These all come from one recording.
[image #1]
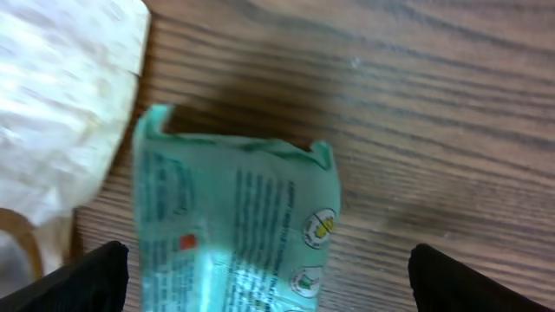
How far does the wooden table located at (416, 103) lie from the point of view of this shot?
Roughly 0.106 m.
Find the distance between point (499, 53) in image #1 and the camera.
Roughly 0.101 m.
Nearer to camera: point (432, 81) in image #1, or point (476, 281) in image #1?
Point (476, 281) in image #1.
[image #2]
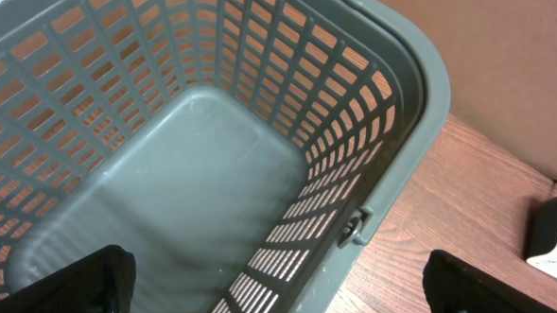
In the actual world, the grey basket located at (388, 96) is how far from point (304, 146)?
Roughly 0.186 m.
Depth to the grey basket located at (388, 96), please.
Roughly 0.271 m.
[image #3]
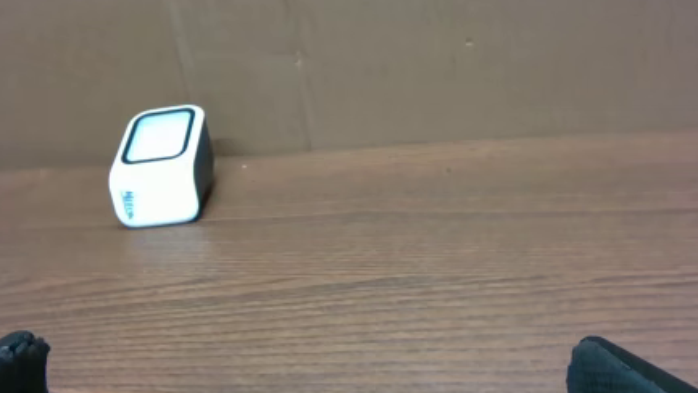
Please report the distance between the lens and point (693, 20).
Roughly 0.526 m.
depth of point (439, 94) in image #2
Roughly 0.222 m.
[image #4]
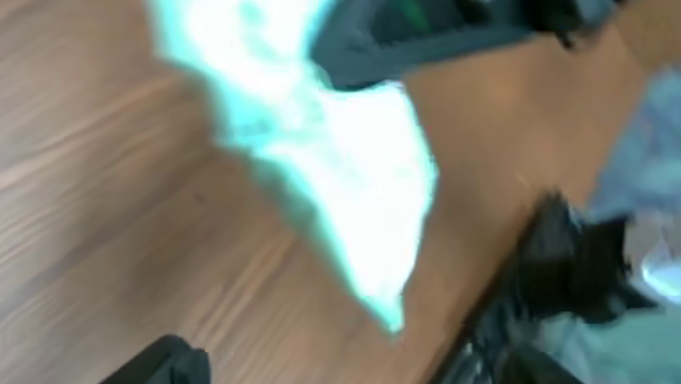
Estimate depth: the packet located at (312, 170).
Roughly 0.167 m.
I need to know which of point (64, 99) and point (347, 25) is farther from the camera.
Point (64, 99).
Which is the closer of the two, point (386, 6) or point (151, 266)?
Point (386, 6).
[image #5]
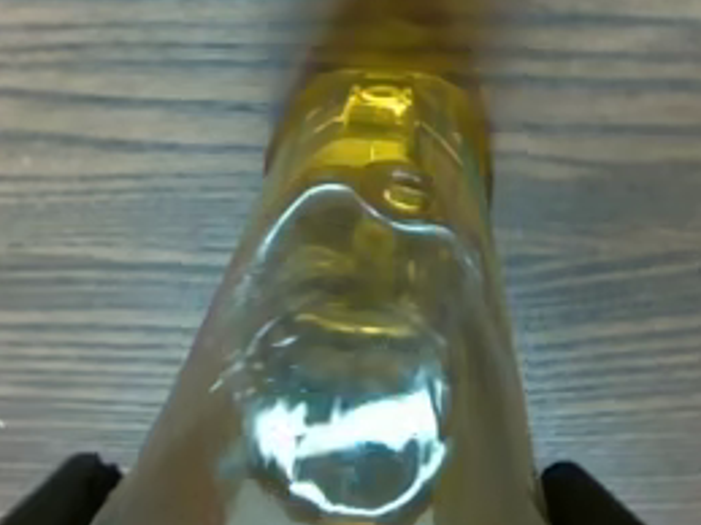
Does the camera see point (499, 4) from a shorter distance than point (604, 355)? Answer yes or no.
Yes.
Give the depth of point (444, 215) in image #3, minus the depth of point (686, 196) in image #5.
0.305 m.
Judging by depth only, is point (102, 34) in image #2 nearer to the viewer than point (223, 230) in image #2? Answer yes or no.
Yes.
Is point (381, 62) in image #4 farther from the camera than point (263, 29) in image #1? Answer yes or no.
Yes.
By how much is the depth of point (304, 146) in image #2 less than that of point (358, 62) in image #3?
0.155 m.
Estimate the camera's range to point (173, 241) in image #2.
Roughly 0.403 m.
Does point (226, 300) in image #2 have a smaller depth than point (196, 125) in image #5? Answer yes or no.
No.
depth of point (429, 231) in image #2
Roughly 0.492 m.
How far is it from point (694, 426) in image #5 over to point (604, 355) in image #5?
Roughly 0.029 m.
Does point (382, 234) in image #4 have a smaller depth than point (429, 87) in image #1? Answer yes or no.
No.
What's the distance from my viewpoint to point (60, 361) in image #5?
Roughly 0.213 m.
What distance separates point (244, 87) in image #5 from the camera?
Roughly 0.179 m.
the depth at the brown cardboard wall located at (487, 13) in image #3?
Roughly 0.551 m.
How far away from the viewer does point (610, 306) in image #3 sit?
Roughly 0.361 m.
